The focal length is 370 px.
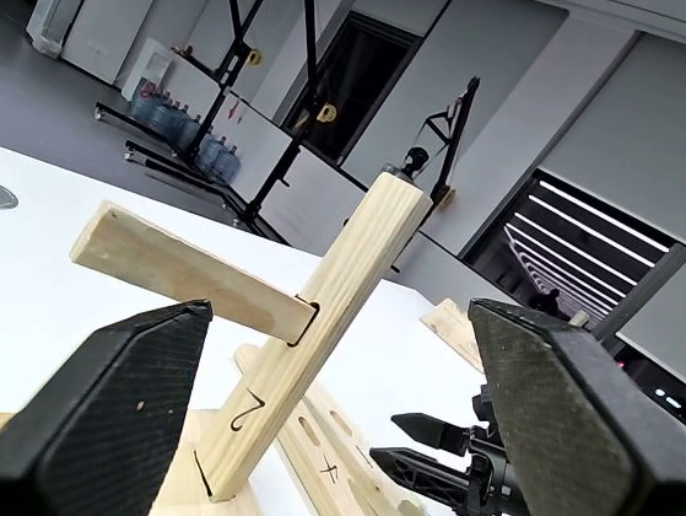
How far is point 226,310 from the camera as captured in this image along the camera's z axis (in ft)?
0.599

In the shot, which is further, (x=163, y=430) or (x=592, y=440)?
(x=163, y=430)

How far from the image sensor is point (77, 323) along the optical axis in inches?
11.46

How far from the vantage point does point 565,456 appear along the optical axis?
5.8 cm

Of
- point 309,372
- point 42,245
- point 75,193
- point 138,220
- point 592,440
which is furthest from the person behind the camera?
point 75,193

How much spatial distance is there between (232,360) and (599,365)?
354mm

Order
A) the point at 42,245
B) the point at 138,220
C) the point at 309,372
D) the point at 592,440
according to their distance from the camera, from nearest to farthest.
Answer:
the point at 592,440 < the point at 138,220 < the point at 309,372 < the point at 42,245

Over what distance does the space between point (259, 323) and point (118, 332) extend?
0.132m

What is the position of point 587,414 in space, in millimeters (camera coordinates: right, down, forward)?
(36, 23, 54)

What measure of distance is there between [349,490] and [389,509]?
0.035 m

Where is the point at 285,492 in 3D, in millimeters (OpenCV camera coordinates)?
(-42, 171, 264)

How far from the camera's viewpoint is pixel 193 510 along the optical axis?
205 mm

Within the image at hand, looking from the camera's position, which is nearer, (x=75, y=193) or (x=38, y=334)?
(x=38, y=334)

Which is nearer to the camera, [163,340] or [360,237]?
[163,340]

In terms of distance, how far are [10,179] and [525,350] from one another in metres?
0.519

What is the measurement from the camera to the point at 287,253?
2.597 feet

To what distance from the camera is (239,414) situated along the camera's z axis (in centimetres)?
22.8

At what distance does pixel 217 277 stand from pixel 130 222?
1.67 inches

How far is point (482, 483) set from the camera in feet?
0.903

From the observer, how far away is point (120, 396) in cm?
5.9

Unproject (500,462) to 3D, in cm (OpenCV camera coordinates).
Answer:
(12.2, 15.9, 28.0)

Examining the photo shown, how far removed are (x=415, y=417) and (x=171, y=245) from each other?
30.4cm

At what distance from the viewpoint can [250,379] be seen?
0.231m
